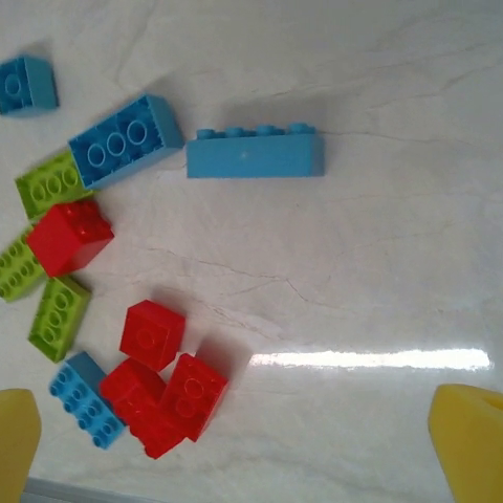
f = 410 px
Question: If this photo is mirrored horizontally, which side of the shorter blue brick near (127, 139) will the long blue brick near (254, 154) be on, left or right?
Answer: left

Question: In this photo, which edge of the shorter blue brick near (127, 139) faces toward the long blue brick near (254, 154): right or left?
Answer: right

